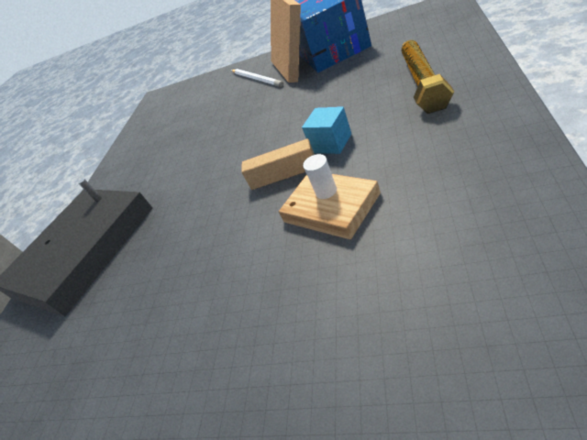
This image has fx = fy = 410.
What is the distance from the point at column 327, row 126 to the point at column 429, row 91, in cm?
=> 10.1
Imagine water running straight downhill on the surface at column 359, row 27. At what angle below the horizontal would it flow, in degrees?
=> 90
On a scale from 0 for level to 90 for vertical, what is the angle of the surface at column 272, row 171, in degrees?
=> 90
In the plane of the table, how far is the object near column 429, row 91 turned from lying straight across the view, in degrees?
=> 90
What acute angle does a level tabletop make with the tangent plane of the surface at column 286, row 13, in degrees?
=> 68
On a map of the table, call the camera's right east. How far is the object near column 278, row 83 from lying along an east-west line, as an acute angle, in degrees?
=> 51
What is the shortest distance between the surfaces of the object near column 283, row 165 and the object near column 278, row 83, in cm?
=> 18.3
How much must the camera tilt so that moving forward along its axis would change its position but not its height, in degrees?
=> 41
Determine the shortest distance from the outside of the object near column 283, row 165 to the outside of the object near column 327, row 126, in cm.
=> 0.7
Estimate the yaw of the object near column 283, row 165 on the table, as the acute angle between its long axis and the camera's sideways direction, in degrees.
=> 4
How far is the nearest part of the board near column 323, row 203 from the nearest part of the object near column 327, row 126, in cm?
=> 4.1
